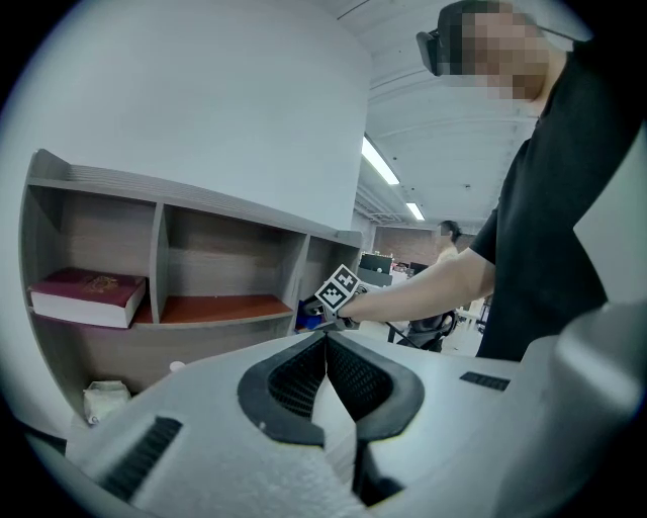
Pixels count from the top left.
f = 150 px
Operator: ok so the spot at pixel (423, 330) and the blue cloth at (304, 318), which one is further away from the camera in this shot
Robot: spot at pixel (423, 330)
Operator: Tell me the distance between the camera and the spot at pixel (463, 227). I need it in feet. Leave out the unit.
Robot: 11.8
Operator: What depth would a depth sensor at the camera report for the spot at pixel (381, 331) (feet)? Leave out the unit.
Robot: 7.2
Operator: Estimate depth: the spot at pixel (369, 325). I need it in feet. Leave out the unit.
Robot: 7.9
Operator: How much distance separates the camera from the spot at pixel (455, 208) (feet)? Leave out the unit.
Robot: 10.5
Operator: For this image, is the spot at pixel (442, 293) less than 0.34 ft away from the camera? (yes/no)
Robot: no
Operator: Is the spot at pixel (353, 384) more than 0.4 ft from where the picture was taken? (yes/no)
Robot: no
